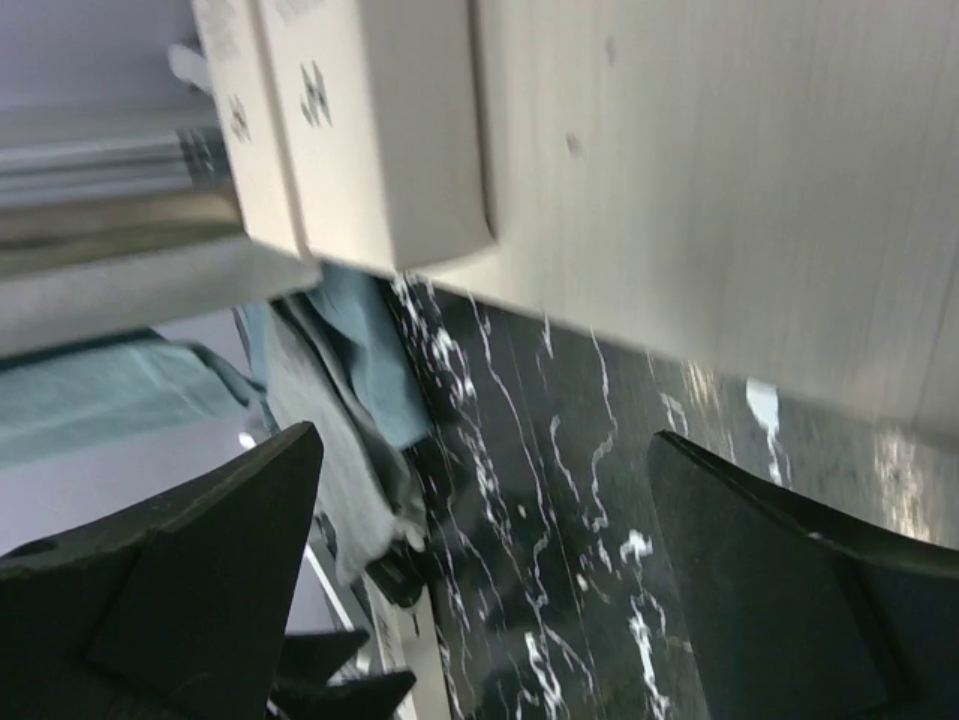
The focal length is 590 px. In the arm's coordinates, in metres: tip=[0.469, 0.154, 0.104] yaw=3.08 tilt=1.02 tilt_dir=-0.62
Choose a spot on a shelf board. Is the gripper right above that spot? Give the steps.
Shelf board: at (719, 180)
Spot straight below the gripper: (698, 360)
Error right in the picture ~ 0.042 m
Error up in the picture ~ 0.066 m
Picture right, in the arm's axes = (cos(yaw), sin(yaw)) = (cos(3.08), sin(3.08)) = (-0.998, 0.062)
Picture up, in the arm's axes = (-sin(yaw), cos(yaw)) = (-0.062, -0.998)
Move = error right * picture right + error up * picture up = 0.042 * (-0.998, 0.062) + 0.066 * (-0.062, -0.998) = (-0.046, -0.063) m
Goal = tip + move = (0.469, 0.154) + (-0.046, -0.063) = (0.423, 0.091) m
Length of the move = sqrt((-0.046)**2 + (-0.063)**2) = 0.078 m
Lined up (within 0.02 m)? 0.078 >= 0.02, so no
